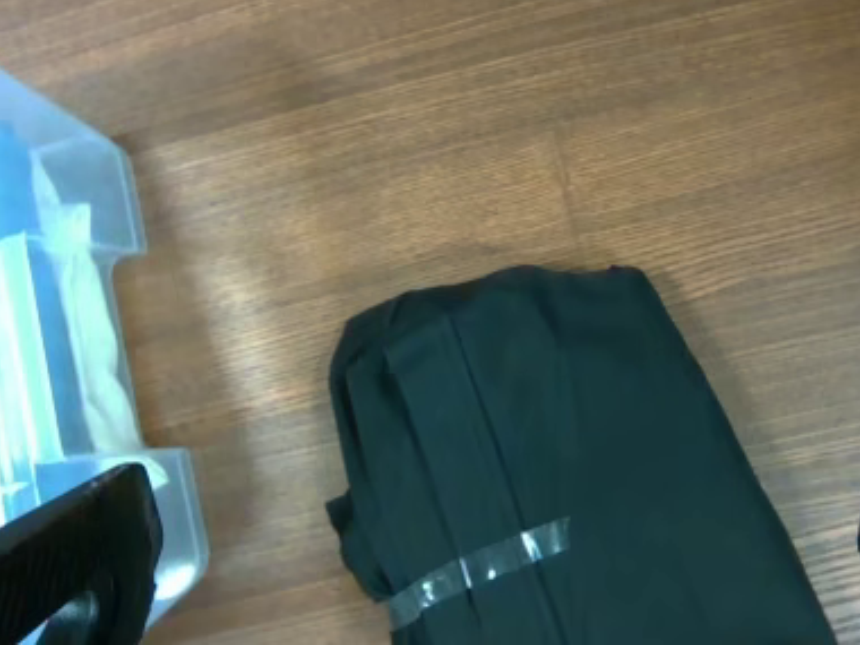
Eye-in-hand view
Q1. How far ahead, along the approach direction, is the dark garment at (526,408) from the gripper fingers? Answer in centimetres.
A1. About 18.2 cm

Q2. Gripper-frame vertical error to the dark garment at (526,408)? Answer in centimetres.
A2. Down by 12.6 cm

